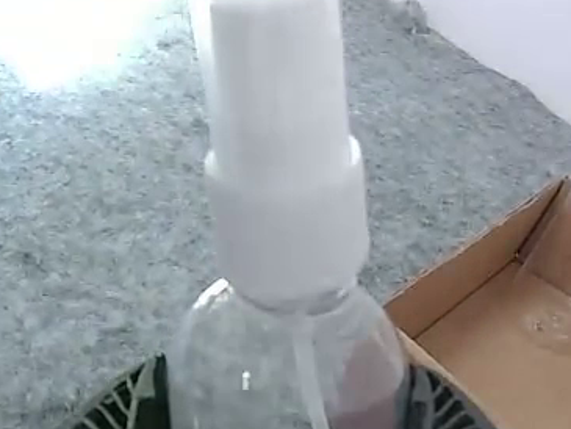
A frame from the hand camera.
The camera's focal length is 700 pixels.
If I'm looking through this camera, how far away is point [283, 234]? A rough figure will do.

91 millimetres

need distance point [47, 90] to point [283, 234]
A rough figure will do.

308 millimetres

For this image, determine the depth of point [474, 52]. A rough figure will do.

558 millimetres

